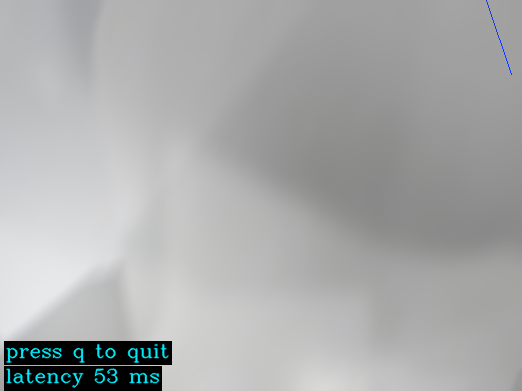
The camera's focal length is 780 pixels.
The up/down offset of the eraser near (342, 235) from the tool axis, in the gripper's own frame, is 19 millimeters up.
